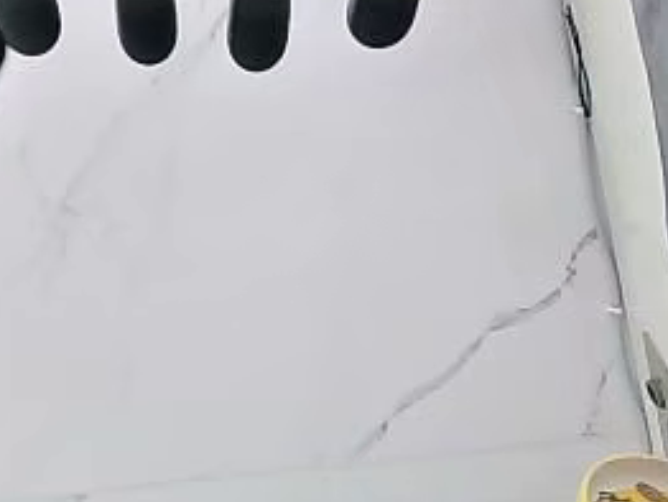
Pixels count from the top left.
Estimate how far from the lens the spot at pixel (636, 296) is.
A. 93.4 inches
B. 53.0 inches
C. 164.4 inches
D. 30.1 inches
D. 30.1 inches
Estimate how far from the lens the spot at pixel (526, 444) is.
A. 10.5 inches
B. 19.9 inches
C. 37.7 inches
C. 37.7 inches
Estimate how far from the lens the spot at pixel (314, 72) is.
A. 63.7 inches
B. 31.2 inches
B. 31.2 inches
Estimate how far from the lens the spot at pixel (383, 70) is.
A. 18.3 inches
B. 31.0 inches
B. 31.0 inches
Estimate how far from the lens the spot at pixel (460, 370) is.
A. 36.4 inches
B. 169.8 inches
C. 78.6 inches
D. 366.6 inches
A. 36.4 inches
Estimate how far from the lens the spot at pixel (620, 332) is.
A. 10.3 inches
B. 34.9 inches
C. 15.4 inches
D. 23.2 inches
B. 34.9 inches
